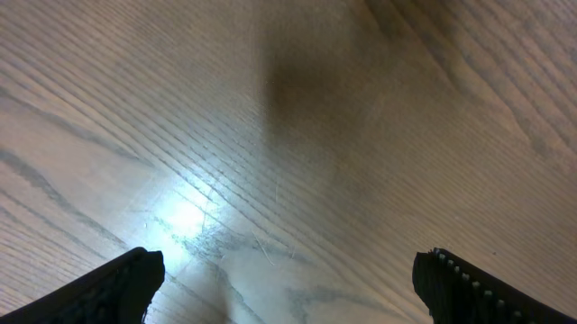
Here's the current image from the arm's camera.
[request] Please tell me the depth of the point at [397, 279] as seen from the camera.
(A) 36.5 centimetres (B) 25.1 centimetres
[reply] (B) 25.1 centimetres
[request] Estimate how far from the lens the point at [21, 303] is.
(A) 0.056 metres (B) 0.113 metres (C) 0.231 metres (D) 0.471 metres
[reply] (C) 0.231 metres
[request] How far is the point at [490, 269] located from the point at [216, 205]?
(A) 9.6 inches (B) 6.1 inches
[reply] (A) 9.6 inches
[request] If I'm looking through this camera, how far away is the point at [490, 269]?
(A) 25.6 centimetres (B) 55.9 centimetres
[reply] (A) 25.6 centimetres
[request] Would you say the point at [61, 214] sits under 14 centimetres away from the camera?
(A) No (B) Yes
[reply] (A) No
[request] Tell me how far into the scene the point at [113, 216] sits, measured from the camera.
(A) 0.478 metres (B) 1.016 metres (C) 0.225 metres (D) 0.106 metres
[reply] (C) 0.225 metres
